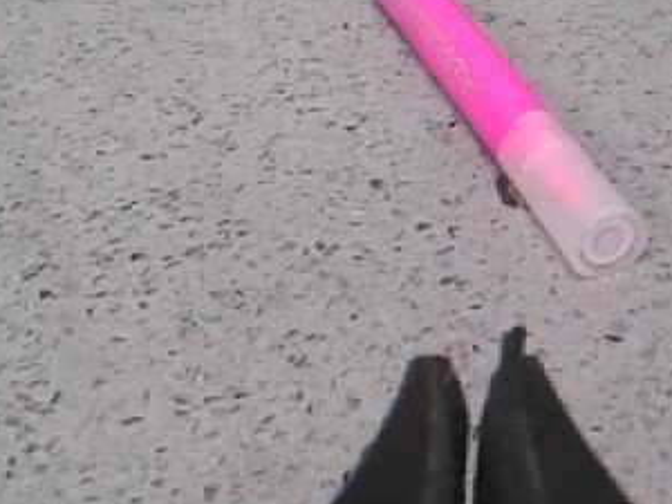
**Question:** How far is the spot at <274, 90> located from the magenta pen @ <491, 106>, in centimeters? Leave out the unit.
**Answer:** 6.3

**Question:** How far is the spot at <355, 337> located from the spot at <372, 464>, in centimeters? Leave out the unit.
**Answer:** 10.8

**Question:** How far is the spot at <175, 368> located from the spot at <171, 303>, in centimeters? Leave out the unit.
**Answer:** 1.7

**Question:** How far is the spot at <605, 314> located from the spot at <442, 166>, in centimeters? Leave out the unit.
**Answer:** 5.6

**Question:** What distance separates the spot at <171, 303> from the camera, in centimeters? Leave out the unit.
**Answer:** 21.4

